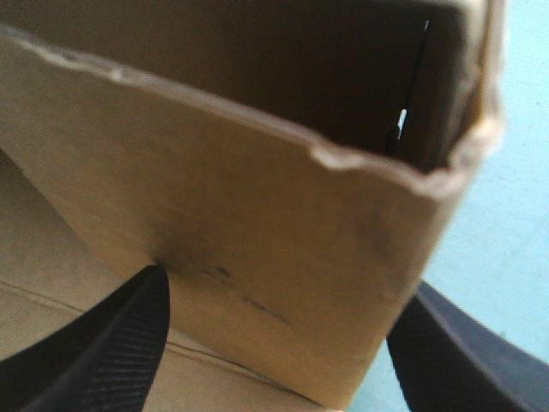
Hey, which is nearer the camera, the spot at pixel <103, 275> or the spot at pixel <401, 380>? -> the spot at pixel <401, 380>
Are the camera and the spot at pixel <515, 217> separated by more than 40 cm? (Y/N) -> N
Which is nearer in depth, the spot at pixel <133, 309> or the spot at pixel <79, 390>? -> the spot at pixel <79, 390>
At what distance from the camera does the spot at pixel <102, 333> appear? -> 8.3 cm
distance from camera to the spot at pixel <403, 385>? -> 10.9 cm
